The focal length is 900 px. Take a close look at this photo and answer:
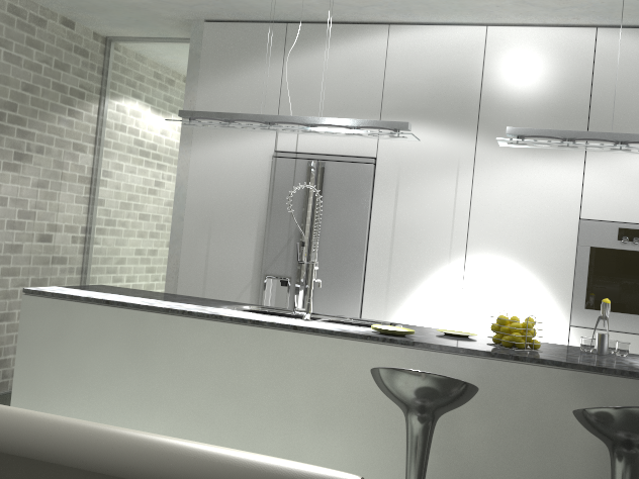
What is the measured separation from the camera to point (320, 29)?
256 inches

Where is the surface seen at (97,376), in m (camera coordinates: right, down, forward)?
(-1.20, 0.74, 4.79)

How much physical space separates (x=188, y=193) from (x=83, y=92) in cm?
150

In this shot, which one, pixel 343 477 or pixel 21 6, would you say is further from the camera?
pixel 21 6

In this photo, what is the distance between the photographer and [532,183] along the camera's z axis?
6.09 m

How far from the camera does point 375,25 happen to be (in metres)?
6.39

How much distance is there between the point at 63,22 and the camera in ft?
22.9

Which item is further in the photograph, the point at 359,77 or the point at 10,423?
the point at 359,77

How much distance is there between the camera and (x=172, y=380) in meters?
4.67

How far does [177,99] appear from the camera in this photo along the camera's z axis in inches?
294

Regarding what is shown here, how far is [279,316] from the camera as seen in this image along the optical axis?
15.9 feet

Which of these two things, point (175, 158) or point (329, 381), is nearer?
point (329, 381)

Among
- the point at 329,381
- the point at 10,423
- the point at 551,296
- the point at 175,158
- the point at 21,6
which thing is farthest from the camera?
the point at 175,158

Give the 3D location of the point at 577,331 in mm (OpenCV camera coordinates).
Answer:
(1662, 595, 5991)

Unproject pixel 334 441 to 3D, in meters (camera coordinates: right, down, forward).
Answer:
(0.07, 0.98, 4.44)

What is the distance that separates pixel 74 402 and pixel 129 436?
200 centimetres

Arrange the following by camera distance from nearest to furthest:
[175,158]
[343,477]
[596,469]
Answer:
1. [343,477]
2. [596,469]
3. [175,158]

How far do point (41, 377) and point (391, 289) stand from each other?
8.27 ft

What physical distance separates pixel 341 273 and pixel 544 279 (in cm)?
136

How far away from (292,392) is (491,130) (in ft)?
8.47

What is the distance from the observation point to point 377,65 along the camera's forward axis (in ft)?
20.9

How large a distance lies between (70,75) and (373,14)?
2.61m

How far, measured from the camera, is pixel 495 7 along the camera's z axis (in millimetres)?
5780
